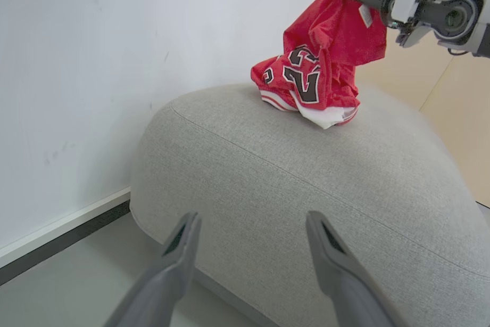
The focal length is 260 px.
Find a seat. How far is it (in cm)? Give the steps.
Position in the image: (332, 209)
Opposite edges: (170, 102), (489, 322)
Apparent size = √((489 − 170)² + (322 − 102)²) = 388 px
Physical size ≈ 51.2 cm
Distance = focal length × physical size ÷ apparent size = 260 × 51.2 ÷ 388 = 34.3 cm
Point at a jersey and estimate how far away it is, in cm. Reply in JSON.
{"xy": [315, 75], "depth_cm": 36.1}
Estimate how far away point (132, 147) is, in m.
0.55
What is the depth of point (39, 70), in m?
0.32
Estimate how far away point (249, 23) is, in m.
0.68
